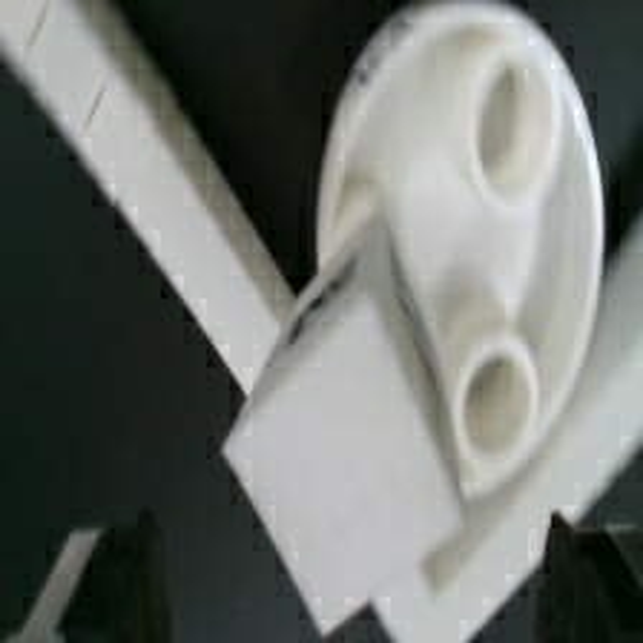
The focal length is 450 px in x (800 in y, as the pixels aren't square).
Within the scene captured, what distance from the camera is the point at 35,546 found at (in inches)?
8.41

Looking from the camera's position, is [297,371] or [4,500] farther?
[4,500]

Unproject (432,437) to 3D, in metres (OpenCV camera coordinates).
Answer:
(0.020, 0.013, 0.087)

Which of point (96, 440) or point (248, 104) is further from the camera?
point (96, 440)

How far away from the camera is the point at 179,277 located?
6.17 inches

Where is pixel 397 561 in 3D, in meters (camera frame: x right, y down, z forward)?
(0.015, 0.028, 0.093)

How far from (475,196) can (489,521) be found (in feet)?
0.248

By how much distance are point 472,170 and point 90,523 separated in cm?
18.9

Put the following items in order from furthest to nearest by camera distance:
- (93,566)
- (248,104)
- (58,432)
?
(58,432)
(248,104)
(93,566)

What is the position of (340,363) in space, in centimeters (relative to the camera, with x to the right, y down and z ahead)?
(0.3, 0.5, 8.3)

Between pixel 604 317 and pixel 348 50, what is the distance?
0.120 meters

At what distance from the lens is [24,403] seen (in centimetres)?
19.8

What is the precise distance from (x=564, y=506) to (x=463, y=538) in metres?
0.040

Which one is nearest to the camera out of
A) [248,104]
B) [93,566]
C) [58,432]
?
[93,566]

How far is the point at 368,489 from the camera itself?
0.293ft

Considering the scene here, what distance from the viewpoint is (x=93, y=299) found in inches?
7.43

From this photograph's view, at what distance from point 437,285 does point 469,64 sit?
0.050 metres

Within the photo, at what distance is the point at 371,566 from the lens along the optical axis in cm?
9.4

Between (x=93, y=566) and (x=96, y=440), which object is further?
(x=96, y=440)

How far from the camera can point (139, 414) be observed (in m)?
0.201

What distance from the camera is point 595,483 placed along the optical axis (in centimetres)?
18.3

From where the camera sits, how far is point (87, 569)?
7.2 cm
